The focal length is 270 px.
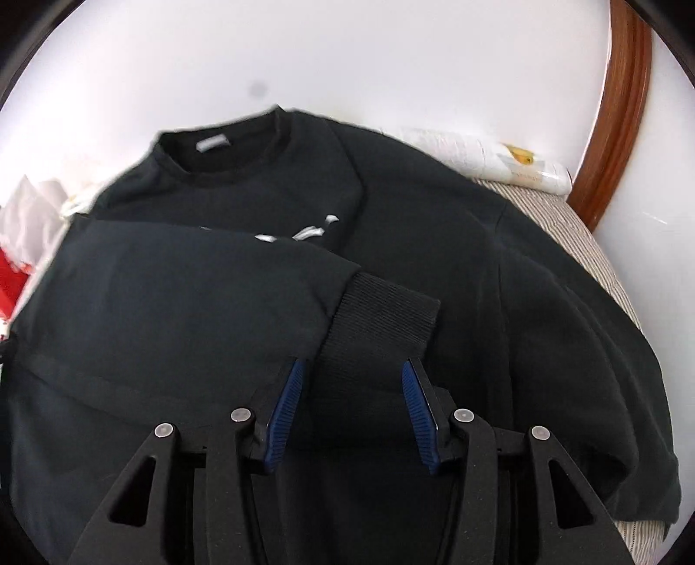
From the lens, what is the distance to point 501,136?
0.837ft

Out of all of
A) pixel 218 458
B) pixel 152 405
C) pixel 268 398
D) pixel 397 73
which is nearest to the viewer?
pixel 218 458

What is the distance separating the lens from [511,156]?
0.770 ft

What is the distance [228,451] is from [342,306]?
0.305ft

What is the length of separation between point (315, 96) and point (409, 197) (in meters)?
0.17

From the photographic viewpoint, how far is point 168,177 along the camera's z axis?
0.691 ft

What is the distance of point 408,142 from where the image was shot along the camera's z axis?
9.25 inches

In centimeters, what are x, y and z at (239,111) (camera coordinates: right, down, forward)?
(-13.4, -21.9, 24.2)

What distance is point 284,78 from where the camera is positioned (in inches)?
8.62

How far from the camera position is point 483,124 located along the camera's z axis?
248 mm

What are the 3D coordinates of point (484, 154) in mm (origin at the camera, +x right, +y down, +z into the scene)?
(141, -152, 235)

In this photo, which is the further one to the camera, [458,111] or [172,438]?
[458,111]

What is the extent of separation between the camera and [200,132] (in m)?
0.22

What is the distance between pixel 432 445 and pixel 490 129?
1.120ft

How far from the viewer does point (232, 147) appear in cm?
22.6

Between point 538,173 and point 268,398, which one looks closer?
point 268,398

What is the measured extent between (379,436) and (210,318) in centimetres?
10.7
